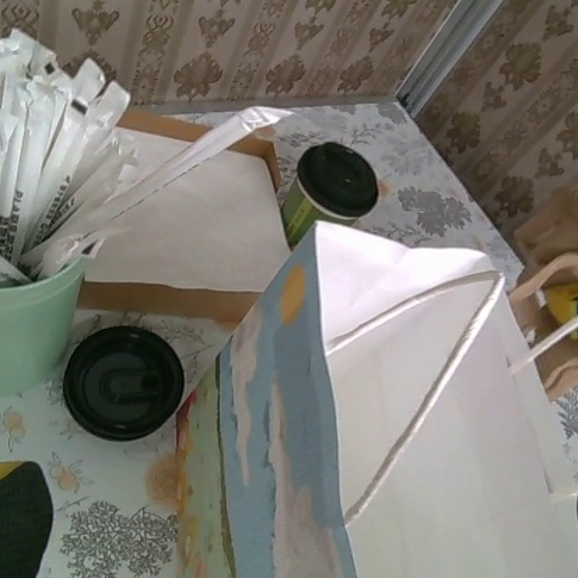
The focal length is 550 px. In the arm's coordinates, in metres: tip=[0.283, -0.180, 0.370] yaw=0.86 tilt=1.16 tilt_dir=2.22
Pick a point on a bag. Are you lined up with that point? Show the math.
Bag: pixel (417, 521)
Where the gripper would land, going straight down: below the picture
Gap right in the picture ~ 0.175 m
Gap up in the picture ~ 0.061 m
Picture right, in the arm's axes = (cos(yaw), sin(yaw)) = (cos(0.86), sin(0.86)) = (0.652, 0.758)
Picture up, in the arm's axes = (-sin(yaw), cos(yaw)) = (-0.758, 0.652)
Move = gap right * picture right + gap up * picture up = 0.175 * (0.652, 0.758) + 0.061 * (-0.758, 0.652) = (0.068, 0.172) m
Goal = tip + move = (0.283, -0.180) + (0.068, 0.172) = (0.351, -0.008) m
Distance to move = sqrt(0.068**2 + 0.172**2) = 0.185 m
Lined up (within 0.02 m)? 0.185 >= 0.02, so no
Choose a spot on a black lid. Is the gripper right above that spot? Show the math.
Black lid: pixel (122, 388)
Where the gripper would land, going straight down: below the picture
Gap right in the picture ~ -0.008 m
Gap up in the picture ~ 0.172 m
Picture right, in the arm's axes = (cos(yaw), sin(yaw)) = (cos(0.86), sin(0.86)) = (0.652, 0.758)
Picture up, in the arm's axes = (-sin(yaw), cos(yaw)) = (-0.758, 0.652)
Move = gap right * picture right + gap up * picture up = -0.008 * (0.652, 0.758) + 0.172 * (-0.758, 0.652) = (-0.136, 0.106) m
Goal = tip + move = (0.283, -0.180) + (-0.136, 0.106) = (0.147, -0.074) m
Distance to move = sqrt((-0.136)**2 + 0.106**2) = 0.172 m
Lined up (within 0.02 m)? 0.172 >= 0.02, so no
